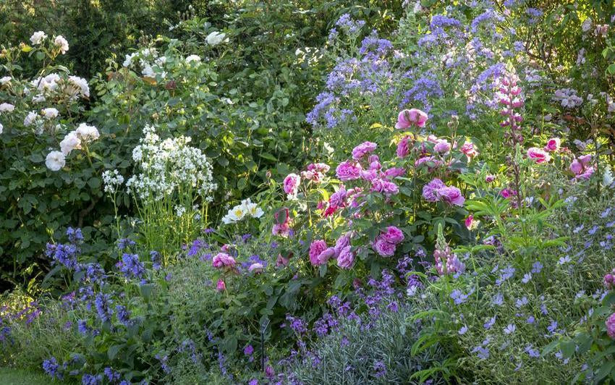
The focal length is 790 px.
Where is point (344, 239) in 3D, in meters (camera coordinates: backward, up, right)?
(-3.84, -0.23, 0.18)

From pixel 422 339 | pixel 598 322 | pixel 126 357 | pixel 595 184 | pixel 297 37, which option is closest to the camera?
pixel 598 322

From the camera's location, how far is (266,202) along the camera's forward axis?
4.98 m

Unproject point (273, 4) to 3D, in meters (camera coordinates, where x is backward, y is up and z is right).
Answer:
(-7.73, 1.84, -0.33)

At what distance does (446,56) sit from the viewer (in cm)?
529

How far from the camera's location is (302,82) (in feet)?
24.0

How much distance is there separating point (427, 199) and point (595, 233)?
3.08 ft

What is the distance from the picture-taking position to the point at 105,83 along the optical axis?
22.6ft

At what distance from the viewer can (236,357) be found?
12.8ft

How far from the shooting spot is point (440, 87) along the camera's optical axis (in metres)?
5.10

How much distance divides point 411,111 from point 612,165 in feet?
5.17

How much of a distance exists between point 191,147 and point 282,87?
6.43ft

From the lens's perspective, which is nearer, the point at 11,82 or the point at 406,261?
the point at 406,261

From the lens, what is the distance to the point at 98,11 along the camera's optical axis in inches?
341

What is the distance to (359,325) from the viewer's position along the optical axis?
3.22 meters

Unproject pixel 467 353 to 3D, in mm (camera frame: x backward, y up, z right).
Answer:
(-2852, -580, 575)

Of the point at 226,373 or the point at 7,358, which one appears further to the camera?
the point at 7,358

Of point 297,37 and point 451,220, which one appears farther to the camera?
point 297,37

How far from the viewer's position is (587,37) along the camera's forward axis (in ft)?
21.0

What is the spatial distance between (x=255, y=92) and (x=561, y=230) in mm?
4661

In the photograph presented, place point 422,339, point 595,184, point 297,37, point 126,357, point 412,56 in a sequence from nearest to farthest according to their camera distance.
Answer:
point 422,339, point 595,184, point 126,357, point 412,56, point 297,37

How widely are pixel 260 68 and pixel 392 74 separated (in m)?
2.30

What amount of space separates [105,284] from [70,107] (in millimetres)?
2321
